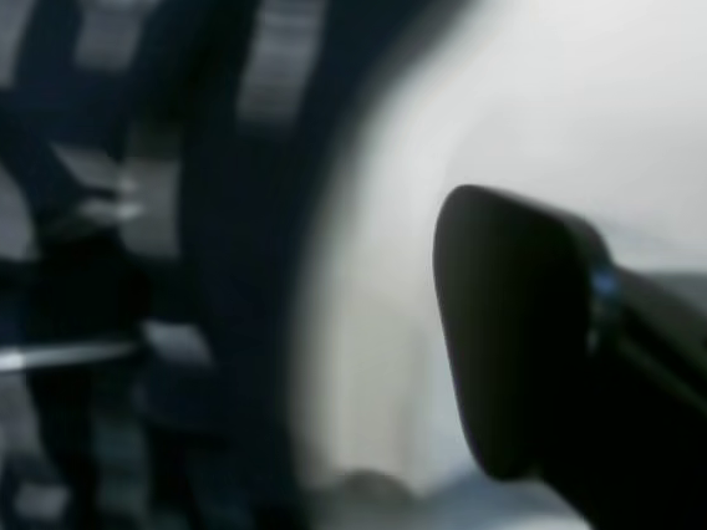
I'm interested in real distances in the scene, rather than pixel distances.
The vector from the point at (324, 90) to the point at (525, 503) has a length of three inches.
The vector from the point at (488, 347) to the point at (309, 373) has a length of two inches.
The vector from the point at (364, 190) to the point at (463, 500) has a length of two inches.
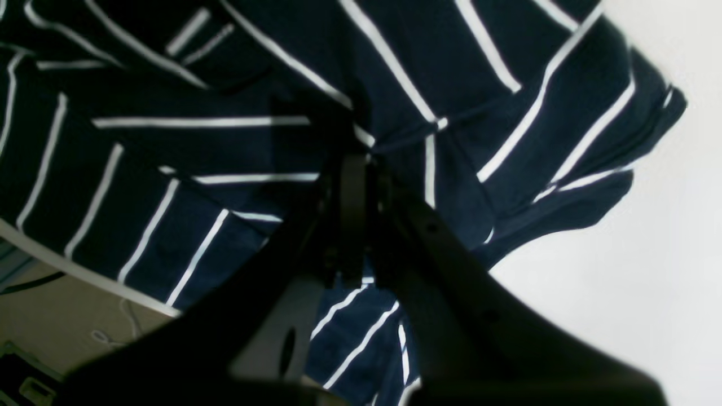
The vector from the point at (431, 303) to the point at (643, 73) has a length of six inches.
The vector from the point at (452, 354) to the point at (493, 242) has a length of four inches.
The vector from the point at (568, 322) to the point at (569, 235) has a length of three inches.
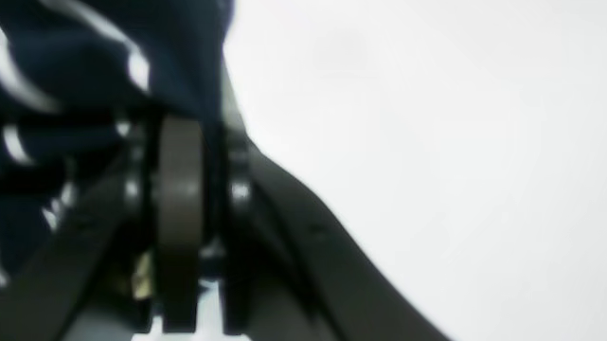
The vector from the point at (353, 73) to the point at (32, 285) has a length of six inches.
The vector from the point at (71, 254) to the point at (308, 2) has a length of six inches.
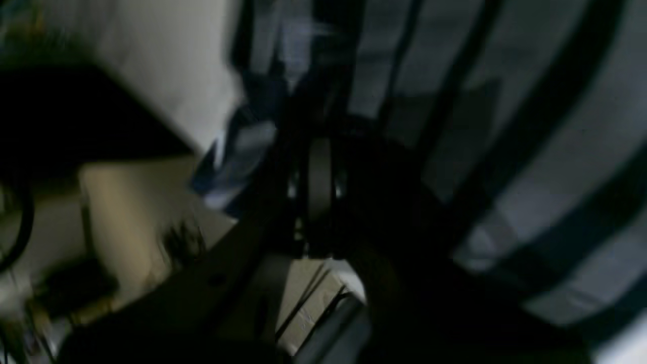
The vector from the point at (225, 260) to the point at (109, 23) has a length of fifteen inches.
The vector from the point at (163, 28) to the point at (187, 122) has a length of three inches.
